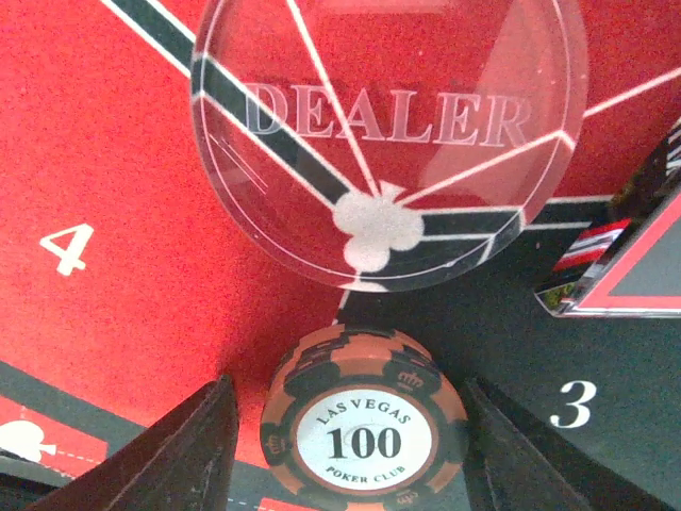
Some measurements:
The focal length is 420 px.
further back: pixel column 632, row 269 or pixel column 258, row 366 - pixel column 258, row 366
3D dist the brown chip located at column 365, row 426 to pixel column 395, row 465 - 1.2cm
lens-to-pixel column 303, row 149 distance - 7.1cm
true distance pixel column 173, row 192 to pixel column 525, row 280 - 7.1cm
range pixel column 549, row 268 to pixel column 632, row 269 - 1.4cm
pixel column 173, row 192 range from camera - 7.9cm
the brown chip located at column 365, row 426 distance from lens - 7.8cm
